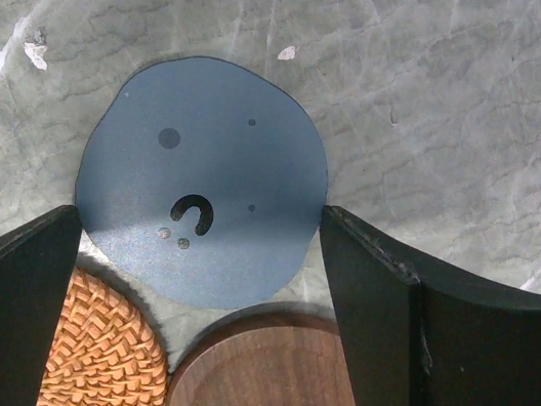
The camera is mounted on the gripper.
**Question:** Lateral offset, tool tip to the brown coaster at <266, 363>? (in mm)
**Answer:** 25 mm to the right

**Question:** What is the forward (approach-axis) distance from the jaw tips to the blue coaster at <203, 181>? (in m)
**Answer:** 0.007 m

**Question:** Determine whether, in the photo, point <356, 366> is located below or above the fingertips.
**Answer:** below

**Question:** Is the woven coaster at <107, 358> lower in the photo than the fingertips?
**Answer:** yes

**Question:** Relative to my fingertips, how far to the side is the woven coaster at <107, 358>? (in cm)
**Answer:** 3.5 cm to the left

